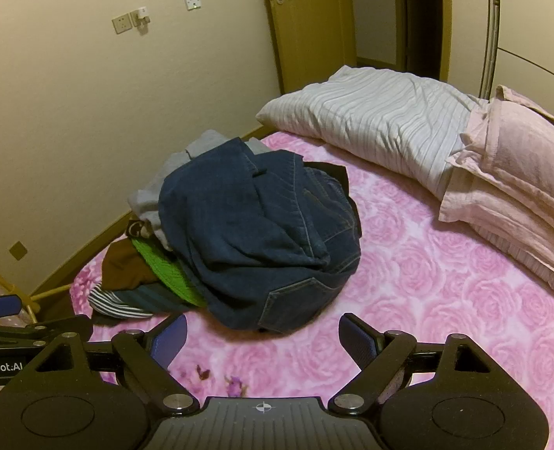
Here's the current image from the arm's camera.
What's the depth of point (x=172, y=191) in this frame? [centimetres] 51.2
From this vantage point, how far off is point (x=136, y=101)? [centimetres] 124.3
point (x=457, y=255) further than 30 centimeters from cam yes
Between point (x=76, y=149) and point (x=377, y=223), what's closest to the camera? point (x=377, y=223)
